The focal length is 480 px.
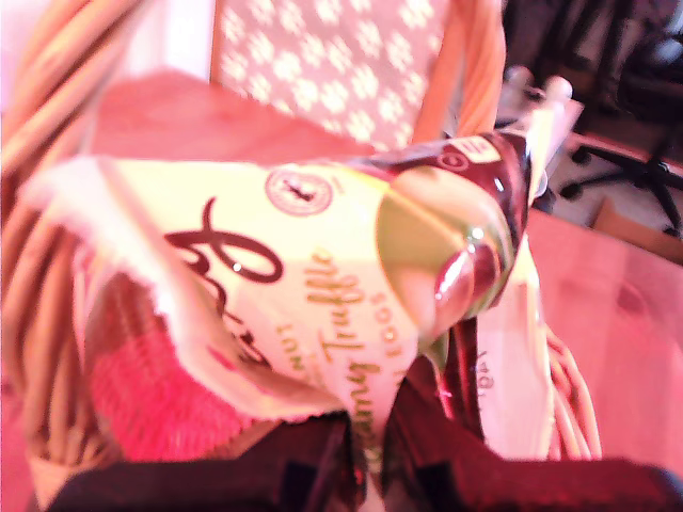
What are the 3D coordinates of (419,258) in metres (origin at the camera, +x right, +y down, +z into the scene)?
(0.014, -0.001, 0.092)

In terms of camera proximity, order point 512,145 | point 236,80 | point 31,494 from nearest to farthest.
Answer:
point 512,145 → point 31,494 → point 236,80

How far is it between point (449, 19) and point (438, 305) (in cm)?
46.7

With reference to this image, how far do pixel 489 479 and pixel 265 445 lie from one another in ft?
0.14

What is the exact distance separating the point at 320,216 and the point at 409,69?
47.5 cm

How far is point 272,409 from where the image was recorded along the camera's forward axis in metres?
0.09

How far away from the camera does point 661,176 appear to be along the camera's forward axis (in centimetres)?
171.0

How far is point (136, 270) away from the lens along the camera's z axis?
86mm

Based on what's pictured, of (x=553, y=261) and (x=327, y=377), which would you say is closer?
(x=327, y=377)

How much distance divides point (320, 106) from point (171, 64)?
23.7 centimetres

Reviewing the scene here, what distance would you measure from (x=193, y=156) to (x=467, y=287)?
1.465 ft

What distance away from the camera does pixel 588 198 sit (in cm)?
166.1

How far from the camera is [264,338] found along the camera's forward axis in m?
0.09

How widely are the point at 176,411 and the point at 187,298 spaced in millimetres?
23

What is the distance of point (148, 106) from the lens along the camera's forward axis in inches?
22.19

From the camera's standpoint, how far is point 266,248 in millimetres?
87

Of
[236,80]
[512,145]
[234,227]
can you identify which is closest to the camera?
[234,227]

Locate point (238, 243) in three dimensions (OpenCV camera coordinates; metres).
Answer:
(-0.020, -0.003, 0.087)

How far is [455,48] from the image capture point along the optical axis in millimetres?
493

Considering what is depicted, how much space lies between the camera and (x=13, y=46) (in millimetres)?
480

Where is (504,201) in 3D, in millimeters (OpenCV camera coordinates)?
(36, -14, 112)

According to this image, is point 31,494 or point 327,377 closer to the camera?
point 327,377

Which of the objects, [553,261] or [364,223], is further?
[553,261]
